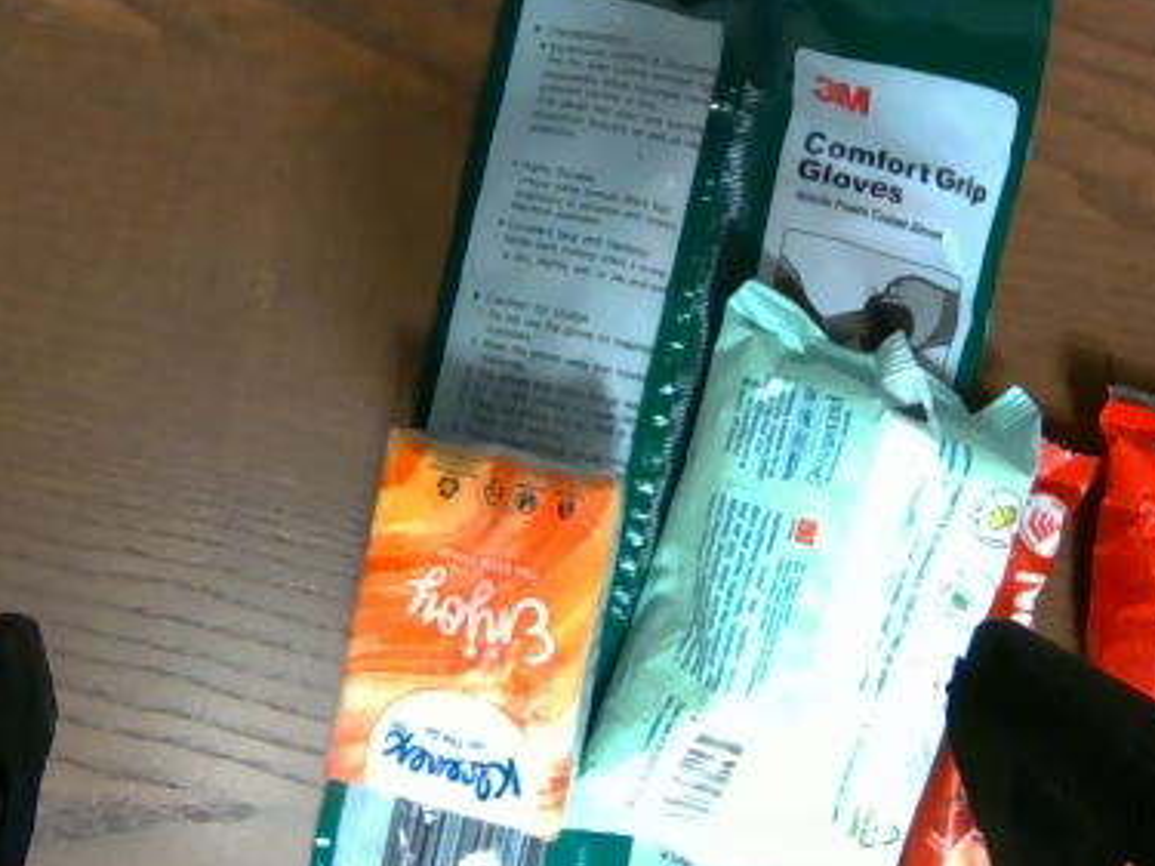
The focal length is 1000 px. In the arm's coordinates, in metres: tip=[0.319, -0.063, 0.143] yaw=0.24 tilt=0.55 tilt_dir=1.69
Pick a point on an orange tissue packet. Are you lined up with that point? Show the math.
Orange tissue packet: pixel (469, 664)
Going straight down, the gripper lands at: (450, 535)
Error right in the image ≈ 0.004 m
Error up in the image ≈ -0.025 m
Image right, in the arm's axes = (cos(yaw), sin(yaw)) = (cos(0.24), sin(0.24)) = (0.971, 0.238)
Image up, in the arm's axes = (-sin(yaw), cos(yaw)) = (-0.238, 0.971)
Move = error right × image right + error up × image up = 0.004 × (0.971, 0.238) + (-0.025) × (-0.238, 0.971) = (0.010, -0.023) m
Target = tip + move = (0.319, -0.063) + (0.010, -0.023) = (0.329, -0.086) m
Distance to move = √(0.010² + (-0.023)²) = 0.025 m
Lined up (within 0.02 m)? 0.025 ≥ 0.02, so no
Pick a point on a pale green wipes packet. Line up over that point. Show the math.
Pale green wipes packet: pixel (851, 488)
Going straight down, the gripper lands at: (450, 535)
Error right in the image ≈ 0.086 m
Error up in the image ≈ 0.010 m
Image right, in the arm's axes = (cos(yaw), sin(yaw)) = (cos(0.24), sin(0.24)) = (0.971, 0.238)
Image up, in the arm's axes = (-sin(yaw), cos(yaw)) = (-0.238, 0.971)
Move = error right × image right + error up × image up = 0.086 × (0.971, 0.238) + 0.010 × (-0.238, 0.971) = (0.081, 0.030) m
Target = tip + move = (0.319, -0.063) + (0.081, 0.030) = (0.400, -0.033) m
Distance to move = √(0.081² + 0.030²) = 0.086 m
Lined up before moving (within 0.02 m)? 0.086 ≥ 0.02, so no
